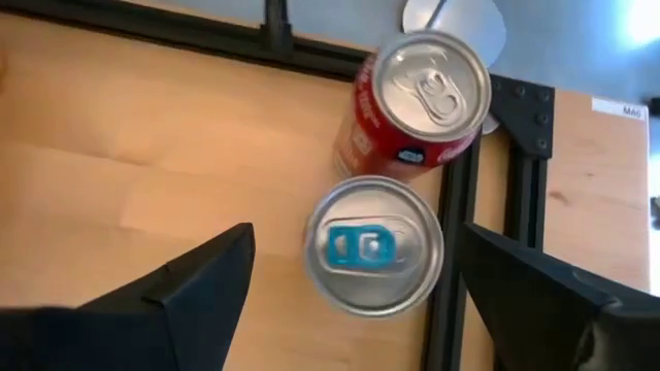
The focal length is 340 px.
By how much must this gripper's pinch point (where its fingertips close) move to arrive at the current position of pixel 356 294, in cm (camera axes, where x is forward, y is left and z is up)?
(2.9, -0.1, -2.7)

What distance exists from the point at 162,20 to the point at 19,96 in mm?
124

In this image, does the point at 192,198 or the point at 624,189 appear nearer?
the point at 192,198

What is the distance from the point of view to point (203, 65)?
27.2 centimetres

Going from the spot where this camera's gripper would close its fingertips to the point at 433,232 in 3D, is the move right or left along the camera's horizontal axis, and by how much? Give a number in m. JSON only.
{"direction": "right", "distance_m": 0.034}

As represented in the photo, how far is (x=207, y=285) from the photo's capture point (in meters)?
0.072

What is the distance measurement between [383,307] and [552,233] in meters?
0.201

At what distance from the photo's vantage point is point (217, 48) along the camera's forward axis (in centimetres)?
26.5

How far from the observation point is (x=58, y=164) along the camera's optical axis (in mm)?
249

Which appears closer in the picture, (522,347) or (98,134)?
(522,347)

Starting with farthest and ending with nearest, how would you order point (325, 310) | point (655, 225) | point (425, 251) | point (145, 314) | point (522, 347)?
point (655, 225) > point (325, 310) > point (425, 251) > point (522, 347) > point (145, 314)

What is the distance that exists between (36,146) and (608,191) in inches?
18.07

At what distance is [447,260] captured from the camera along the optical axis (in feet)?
0.823

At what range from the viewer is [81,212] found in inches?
9.60

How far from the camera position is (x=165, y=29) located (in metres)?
0.264

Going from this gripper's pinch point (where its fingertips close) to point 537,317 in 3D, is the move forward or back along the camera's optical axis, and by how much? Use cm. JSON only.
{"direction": "back", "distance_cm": 3.7}

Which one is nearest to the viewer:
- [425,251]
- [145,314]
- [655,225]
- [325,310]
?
[145,314]

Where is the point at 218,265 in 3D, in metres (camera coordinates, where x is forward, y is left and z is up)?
(0.076, 0.025, -0.018)

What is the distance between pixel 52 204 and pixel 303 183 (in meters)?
0.186

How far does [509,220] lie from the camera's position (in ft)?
0.860

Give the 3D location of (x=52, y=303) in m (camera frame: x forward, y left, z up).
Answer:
(0.231, 0.194, -0.083)

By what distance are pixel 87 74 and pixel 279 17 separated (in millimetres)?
161

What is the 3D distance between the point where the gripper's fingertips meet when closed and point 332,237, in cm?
3.1

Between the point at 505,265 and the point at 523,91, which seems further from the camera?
the point at 523,91

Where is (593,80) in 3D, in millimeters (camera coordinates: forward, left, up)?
(315, -252, 100)

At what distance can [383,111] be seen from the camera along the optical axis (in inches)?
5.78

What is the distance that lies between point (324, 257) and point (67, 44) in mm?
283
